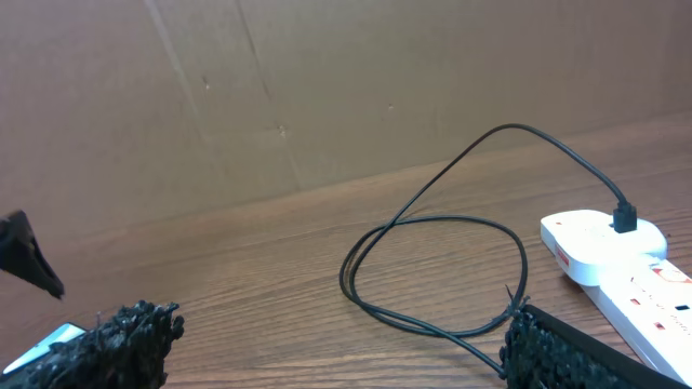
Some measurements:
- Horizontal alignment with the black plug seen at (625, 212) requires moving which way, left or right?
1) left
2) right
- 2)
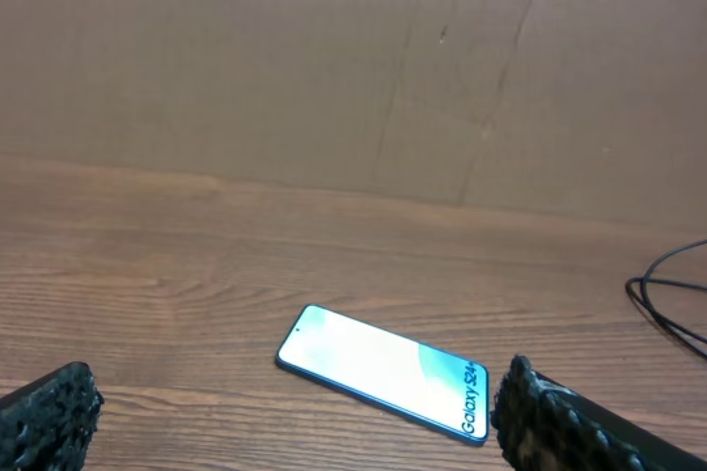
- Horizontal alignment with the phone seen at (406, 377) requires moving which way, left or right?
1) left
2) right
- 2)
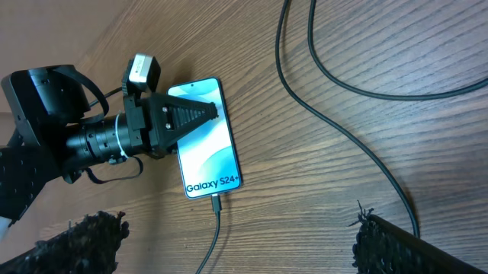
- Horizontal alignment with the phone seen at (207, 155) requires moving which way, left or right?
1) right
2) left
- 2)
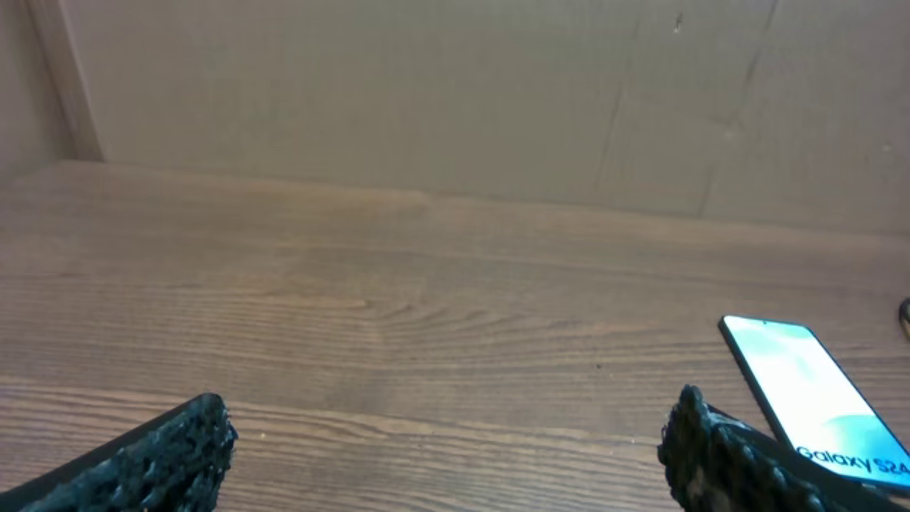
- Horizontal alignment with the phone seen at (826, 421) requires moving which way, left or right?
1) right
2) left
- 1)
